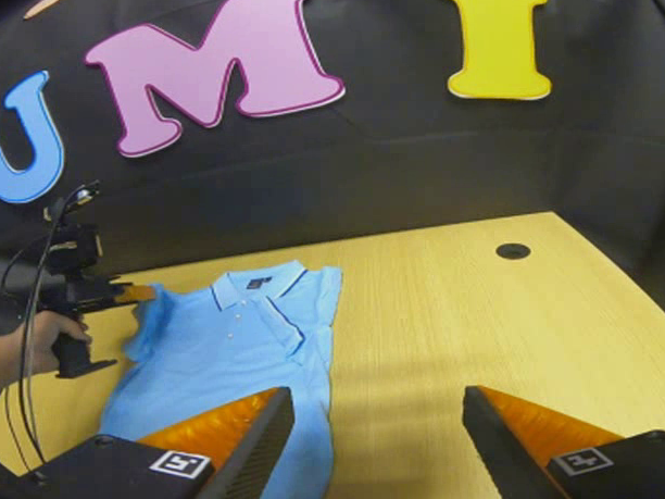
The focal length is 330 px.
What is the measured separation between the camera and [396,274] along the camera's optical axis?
0.510 meters

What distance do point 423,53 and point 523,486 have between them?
517 millimetres

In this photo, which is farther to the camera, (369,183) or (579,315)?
(369,183)

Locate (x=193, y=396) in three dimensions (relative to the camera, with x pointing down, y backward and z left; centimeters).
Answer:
(21.1, -36.2, 19.1)

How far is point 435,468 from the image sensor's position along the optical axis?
0.213m

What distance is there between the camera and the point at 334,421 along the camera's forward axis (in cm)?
29.2

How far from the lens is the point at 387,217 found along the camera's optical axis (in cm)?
62.2

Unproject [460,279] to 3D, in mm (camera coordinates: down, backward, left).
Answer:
(49, -452, -184)

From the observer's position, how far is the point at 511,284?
40.8 centimetres

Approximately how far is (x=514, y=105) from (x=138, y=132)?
0.634m

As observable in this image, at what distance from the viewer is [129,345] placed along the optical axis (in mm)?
494

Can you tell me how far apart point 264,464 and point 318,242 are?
23.27 inches

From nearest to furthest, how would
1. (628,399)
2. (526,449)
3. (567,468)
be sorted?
(567,468) → (526,449) → (628,399)

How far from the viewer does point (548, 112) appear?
408mm

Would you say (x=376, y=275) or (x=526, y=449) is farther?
(x=376, y=275)

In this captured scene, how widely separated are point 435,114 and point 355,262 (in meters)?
0.315

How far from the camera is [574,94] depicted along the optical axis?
0.365 m

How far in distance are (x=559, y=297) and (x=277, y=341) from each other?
388 mm

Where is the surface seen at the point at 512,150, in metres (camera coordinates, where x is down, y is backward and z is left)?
(-0.203, -0.480, -0.301)

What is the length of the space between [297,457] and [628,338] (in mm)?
402

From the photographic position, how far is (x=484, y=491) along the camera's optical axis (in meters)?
0.170

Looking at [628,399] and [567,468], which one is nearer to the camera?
[567,468]

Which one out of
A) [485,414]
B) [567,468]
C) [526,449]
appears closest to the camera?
[567,468]
